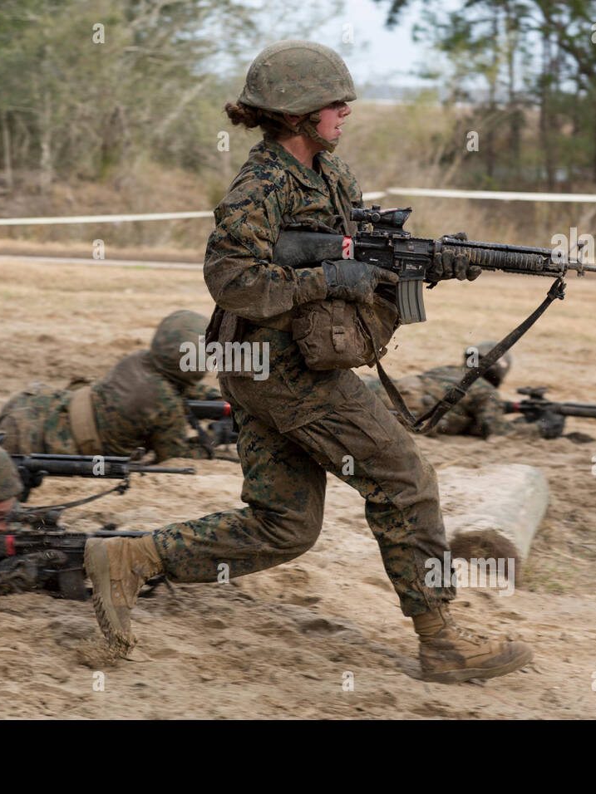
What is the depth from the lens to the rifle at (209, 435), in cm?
628.9
